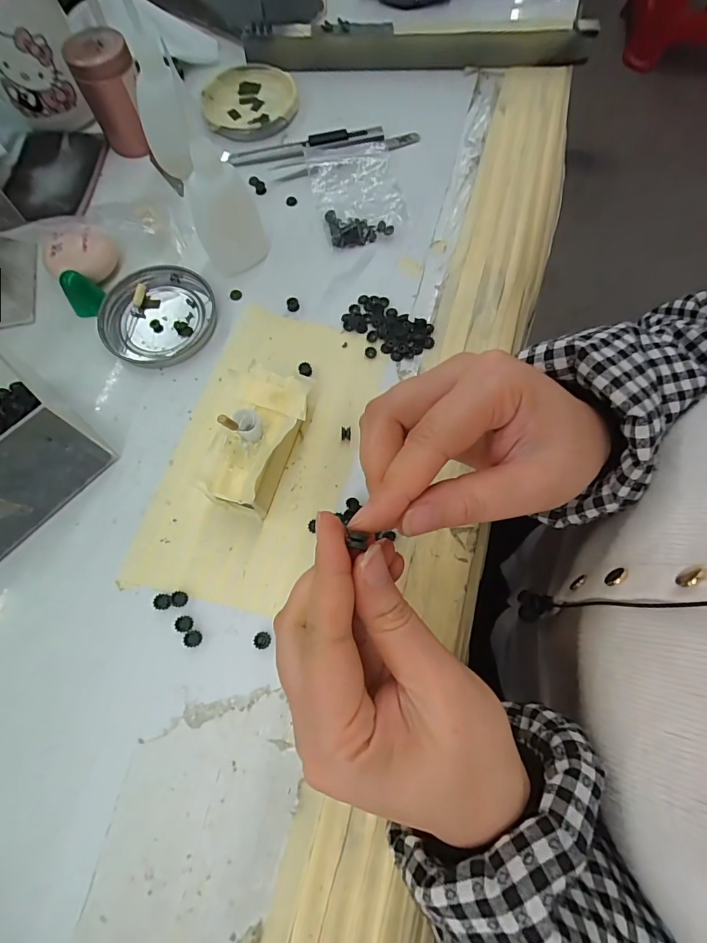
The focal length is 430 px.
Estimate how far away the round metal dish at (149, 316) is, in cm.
30.4
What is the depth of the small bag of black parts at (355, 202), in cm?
33.4
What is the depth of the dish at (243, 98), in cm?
37.0
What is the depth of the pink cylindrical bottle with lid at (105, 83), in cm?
33.5
